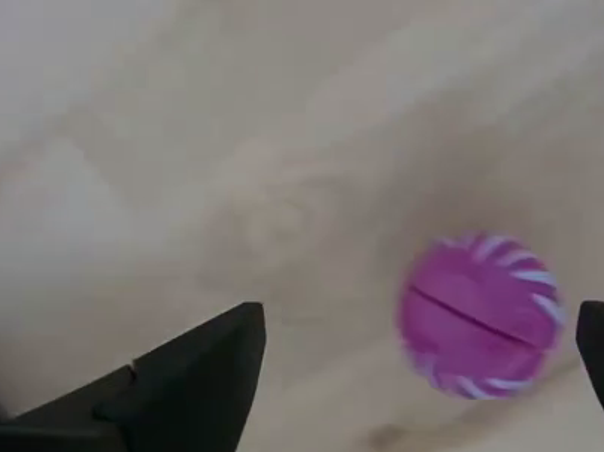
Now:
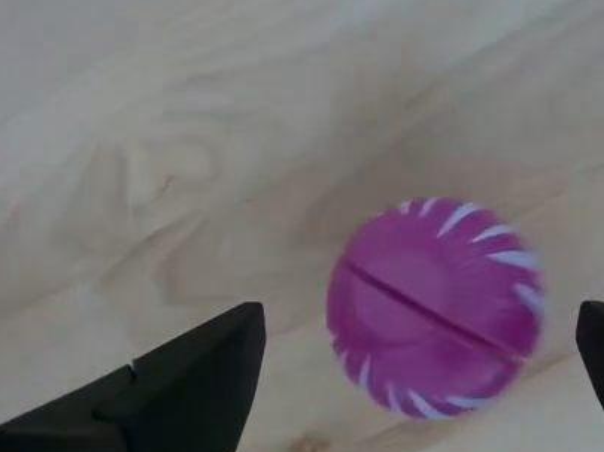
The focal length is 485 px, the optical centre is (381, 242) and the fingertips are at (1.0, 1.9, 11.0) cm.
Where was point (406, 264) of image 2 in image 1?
[452, 284]
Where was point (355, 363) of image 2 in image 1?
[421, 360]
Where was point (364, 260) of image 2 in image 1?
[421, 282]
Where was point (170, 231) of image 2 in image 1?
[279, 270]
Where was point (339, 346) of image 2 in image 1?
[407, 348]
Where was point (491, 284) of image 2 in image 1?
[515, 295]
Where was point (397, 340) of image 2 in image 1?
[449, 340]
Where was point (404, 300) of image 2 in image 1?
[452, 310]
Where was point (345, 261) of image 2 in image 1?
[408, 284]
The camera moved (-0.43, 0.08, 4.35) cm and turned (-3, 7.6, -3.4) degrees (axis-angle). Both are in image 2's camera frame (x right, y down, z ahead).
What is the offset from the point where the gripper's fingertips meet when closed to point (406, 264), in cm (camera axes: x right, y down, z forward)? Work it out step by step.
Match in image 1: (452, 284)
Lens distortion: small
Without the rotation = (452, 284) rotated by (3, -7.6, 3.4) degrees = (385, 260)
Shift in x = 385 - 406 = -21 px
Pixels from centre = 385 - 381 = 4 px
Depth = (focal length × move right - pixels from centre × move ahead) / shift = (485 × (-0.43) - 4 × 4.35) / (-21) = (-208.55 - 17.4) / (-21) = -225.95 / (-21) = 10.8 cm
Right of the camera = (x - centre x) × depth / focal length = (406 - 381) × 10.8 / 485 = 0.6 cm
Down from the camera = (y - centre y) × depth / focal length = (264 - 242) × 10.8 / 485 = 0.5 cm
Offset = (right, down, depth) - fingertips = (0.6, 0.5, 10.8) - (1.0, 1.9, 11.0) = (-0.4, -1.4, -0.2) cm
If I closed now, would that point be between the fingertips? maybe
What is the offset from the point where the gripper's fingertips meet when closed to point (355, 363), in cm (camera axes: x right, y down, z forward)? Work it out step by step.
Match in image 1: (421, 360)
Lens distortion: small
Without the rotation = (421, 360) rotated by (3, -7.6, 3.4) degrees = (350, 334)
Shift in y = 334 - 363 = -29 px
Pixels from centre = 334 - 242 = 92 px
Depth = (focal length × move down - pixels from centre × move ahead) / shift = (485 × 0.08 - 92 × 4.35) / (-29) = (38.8 - 400.2) / (-29) = -361.4 / (-29) = 12.5 cm
Right of the camera = (x - centre x) × depth / focal length = (355 - 381) × 12.5 / 485 = -0.7 cm
Down from the camera = (y - centre y) × depth / focal length = (363 - 242) × 12.5 / 485 = 3.1 cm
Offset = (right, down, depth) - fingertips = (-0.7, 3.1, 12.5) - (1.0, 1.9, 11.0) = (-1.7, 1.2, 1.5) cm
If I closed now, would that point be between the fingertips? maybe
